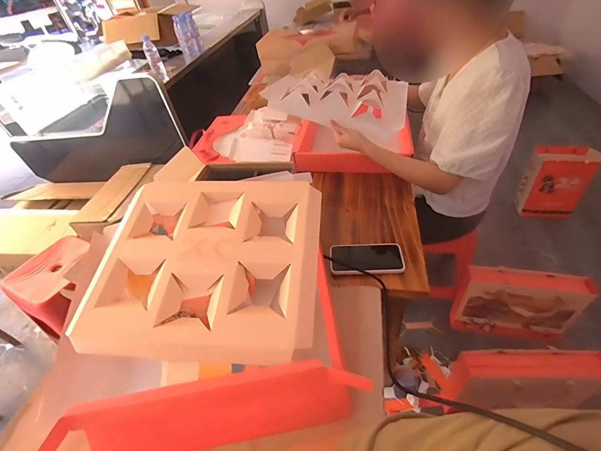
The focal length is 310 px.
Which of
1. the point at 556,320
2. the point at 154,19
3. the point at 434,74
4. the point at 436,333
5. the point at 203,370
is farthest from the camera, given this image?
the point at 154,19

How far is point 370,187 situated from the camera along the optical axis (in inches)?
33.87

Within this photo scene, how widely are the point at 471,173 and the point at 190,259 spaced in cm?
65.7

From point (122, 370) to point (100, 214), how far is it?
1142 mm

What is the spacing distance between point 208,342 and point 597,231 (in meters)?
1.715

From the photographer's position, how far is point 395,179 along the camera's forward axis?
2.808 ft

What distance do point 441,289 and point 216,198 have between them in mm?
987

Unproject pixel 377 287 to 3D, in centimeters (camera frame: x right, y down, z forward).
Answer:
(15.5, 12.3, 60.8)

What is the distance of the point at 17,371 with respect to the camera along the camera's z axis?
1363mm

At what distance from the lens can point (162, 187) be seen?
0.635 meters

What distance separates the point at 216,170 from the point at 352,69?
102.8 cm

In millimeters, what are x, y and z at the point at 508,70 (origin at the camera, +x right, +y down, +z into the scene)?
(461, -342, 652)

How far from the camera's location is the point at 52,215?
1510mm

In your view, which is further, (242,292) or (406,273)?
(406,273)

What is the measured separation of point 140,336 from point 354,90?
2.748 ft

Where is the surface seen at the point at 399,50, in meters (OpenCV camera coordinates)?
(0.475, -0.837, 1.438)

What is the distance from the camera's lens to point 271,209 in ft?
1.937

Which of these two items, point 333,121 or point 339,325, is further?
point 333,121

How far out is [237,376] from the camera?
450 millimetres

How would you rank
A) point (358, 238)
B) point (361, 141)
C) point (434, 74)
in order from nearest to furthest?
point (358, 238) → point (361, 141) → point (434, 74)

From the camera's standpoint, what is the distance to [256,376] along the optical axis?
0.452 metres

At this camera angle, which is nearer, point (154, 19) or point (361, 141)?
point (361, 141)

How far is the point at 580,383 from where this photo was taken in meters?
0.742
